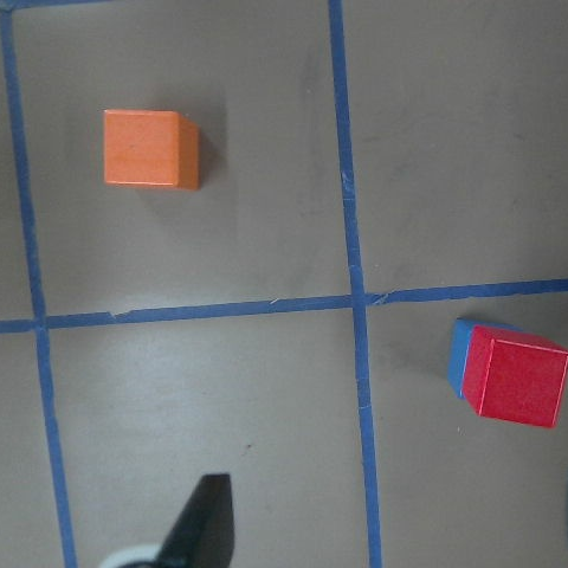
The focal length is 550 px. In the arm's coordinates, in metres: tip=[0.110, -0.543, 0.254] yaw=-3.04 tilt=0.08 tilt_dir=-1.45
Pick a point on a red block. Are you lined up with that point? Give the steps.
Red block: pixel (514, 381)
Where the gripper would land: (372, 347)
Error right in the picture ≈ 0.082 m
Error up in the picture ≈ -0.009 m
Picture right, in the arm's axes = (cos(yaw), sin(yaw)) = (cos(-3.04), sin(-3.04)) = (-0.995, -0.101)
Picture up, in the arm's axes = (-sin(yaw), cos(yaw)) = (0.101, -0.995)
Move = error right * picture right + error up * picture up = 0.082 * (-0.995, -0.101) + (-0.009) * (0.101, -0.995) = (-0.082, 0.001) m
New position = tip + move = (0.110, -0.543) + (-0.082, 0.001) = (0.028, -0.542) m
Length of the move = sqrt((-0.082)^2 + 0.001^2) = 0.082 m
Lined up (within 0.02 m)? 0.082 >= 0.02, so no
